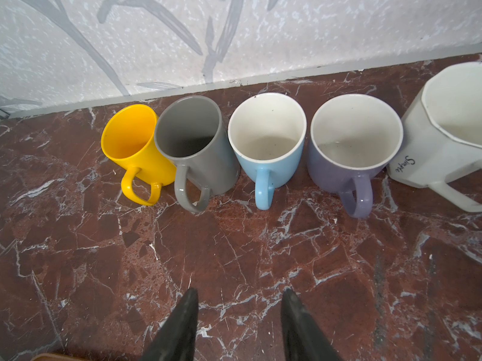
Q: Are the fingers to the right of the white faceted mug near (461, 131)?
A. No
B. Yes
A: A
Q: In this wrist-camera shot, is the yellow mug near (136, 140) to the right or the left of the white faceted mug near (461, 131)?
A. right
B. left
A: B
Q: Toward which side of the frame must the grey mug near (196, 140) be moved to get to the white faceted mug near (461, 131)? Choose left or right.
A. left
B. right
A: B
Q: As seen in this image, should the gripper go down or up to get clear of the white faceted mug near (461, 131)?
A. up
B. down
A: B
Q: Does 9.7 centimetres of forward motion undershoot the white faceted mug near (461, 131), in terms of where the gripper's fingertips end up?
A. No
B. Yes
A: B
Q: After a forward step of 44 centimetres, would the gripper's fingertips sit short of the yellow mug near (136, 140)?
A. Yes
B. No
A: B
